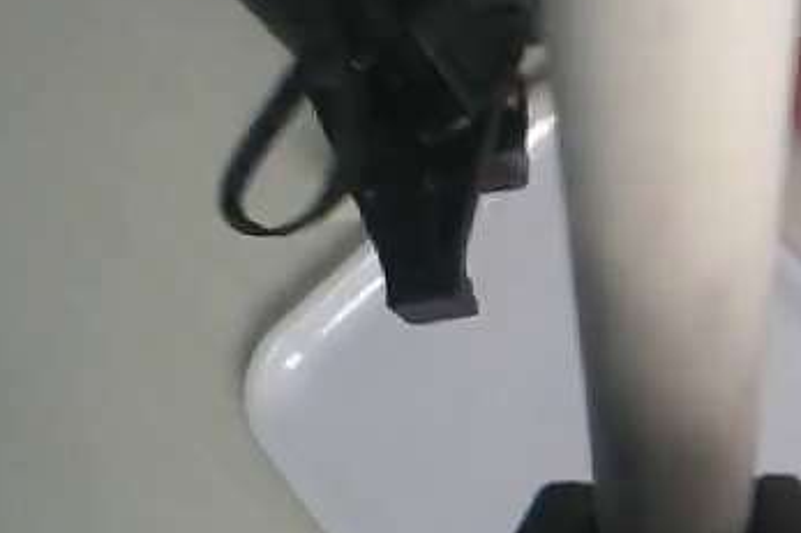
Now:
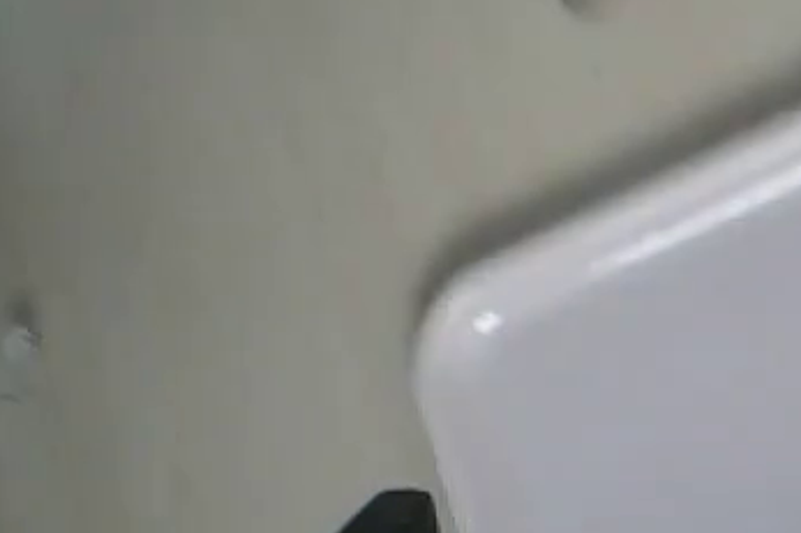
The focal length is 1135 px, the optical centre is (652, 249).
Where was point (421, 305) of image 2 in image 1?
[243, 363]
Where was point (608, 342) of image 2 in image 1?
[389, 339]
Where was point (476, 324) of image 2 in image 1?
[287, 363]
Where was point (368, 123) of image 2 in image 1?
[164, 255]
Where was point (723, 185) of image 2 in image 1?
hidden
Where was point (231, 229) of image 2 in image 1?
[79, 370]
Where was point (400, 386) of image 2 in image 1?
[246, 431]
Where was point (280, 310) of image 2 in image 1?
[136, 414]
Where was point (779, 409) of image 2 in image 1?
[520, 337]
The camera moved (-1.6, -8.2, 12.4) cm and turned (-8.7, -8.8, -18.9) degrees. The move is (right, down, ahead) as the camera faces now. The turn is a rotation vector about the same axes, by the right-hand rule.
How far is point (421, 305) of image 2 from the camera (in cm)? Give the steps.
In image 1: (243, 363)
Lens distortion: small
With the camera's turn undone = (243, 363) rotated by (8.7, 8.8, 18.9) degrees = (441, 86)
Shift in y = 86 − 305 = -219 px
Pixels from centre = 86 − 249 = -163 px
Depth = (focal length × move down − pixels from centre × move ahead) / shift = (1135 × (-8.2) − (-163) × 12.4) / (-219) = (-9307 − (-2021.2)) / (-219) = -7285.8 / (-219) = 33.3 cm
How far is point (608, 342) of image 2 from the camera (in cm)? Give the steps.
In image 1: (389, 339)
Lens distortion: small
With the camera's turn undone = (389, 339) rotated by (8.7, 8.8, 18.9) degrees = (578, 109)
Shift in y = 109 − 342 = -233 px
Pixels from centre = 109 − 249 = -140 px
Depth = (focal length × move down − pixels from centre × move ahead) / shift = (1135 × (-8.2) − (-140) × 12.4) / (-233) = (-9307 − (-1736)) / (-233) = -7571 / (-233) = 32.5 cm
